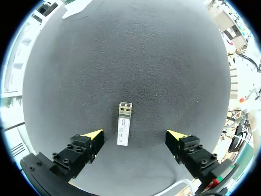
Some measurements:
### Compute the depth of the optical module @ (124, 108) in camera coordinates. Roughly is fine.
0.09 meters

